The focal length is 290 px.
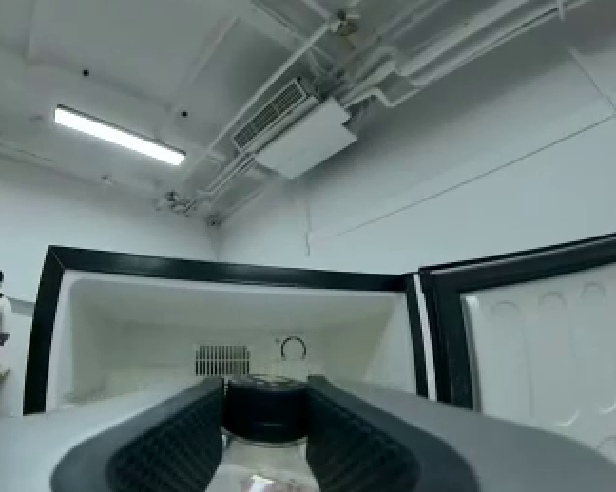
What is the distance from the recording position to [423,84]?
6.000ft

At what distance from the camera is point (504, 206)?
1766 mm

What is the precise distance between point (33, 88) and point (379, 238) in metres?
3.64

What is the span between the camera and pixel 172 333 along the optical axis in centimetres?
40.9

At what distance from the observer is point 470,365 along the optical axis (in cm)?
28.7

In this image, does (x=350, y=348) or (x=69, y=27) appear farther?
(x=69, y=27)

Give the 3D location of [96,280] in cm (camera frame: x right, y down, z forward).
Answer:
(-17.9, 3.2, 20.4)

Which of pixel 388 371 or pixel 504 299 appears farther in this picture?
pixel 388 371

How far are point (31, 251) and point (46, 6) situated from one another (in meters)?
2.58

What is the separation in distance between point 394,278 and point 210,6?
2526 millimetres

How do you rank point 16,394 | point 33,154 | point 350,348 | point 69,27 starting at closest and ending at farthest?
point 350,348, point 69,27, point 16,394, point 33,154

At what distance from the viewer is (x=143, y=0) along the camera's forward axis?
1561mm

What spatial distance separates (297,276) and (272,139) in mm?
2454

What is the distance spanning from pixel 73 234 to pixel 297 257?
275.2 centimetres

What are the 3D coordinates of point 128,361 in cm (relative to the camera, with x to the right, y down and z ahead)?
(-26.3, 17.9, 36.3)

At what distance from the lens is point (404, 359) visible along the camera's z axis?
0.34 meters

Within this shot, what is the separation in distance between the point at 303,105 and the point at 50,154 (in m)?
3.04

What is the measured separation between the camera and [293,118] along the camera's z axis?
231.1cm

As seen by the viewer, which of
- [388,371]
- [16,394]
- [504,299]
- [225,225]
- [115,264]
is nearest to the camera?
[115,264]

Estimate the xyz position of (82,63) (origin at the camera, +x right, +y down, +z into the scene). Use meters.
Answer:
(-2.034, -1.698, 1.860)

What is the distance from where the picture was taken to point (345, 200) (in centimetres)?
276.5

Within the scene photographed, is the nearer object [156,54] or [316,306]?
[316,306]

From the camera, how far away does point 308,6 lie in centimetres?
190.3
